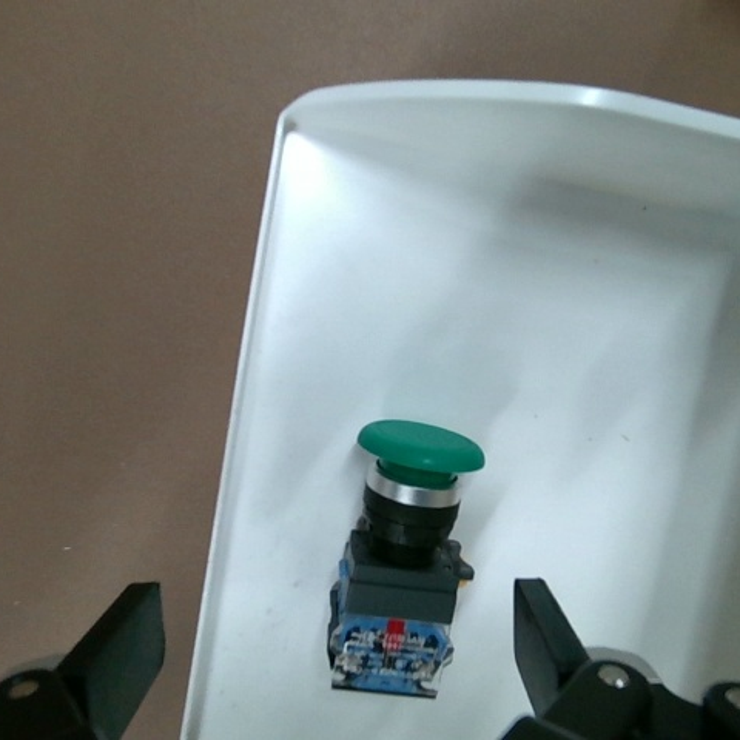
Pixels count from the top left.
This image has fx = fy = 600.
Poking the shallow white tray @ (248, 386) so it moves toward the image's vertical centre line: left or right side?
left
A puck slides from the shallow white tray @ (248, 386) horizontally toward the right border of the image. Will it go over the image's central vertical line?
yes
